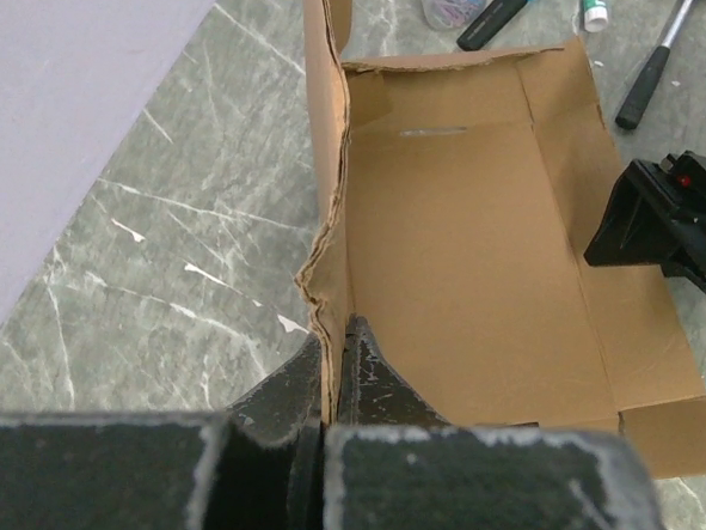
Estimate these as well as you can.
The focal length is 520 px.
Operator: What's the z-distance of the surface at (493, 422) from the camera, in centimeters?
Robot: 36.4 centimeters
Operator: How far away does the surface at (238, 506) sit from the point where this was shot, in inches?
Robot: 1.6 inches
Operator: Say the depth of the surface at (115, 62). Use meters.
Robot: 0.542 meters
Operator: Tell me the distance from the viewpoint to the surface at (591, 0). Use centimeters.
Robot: 46.3 centimeters
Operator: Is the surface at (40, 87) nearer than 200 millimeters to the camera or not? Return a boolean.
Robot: false
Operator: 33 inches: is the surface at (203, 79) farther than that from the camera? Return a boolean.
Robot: false
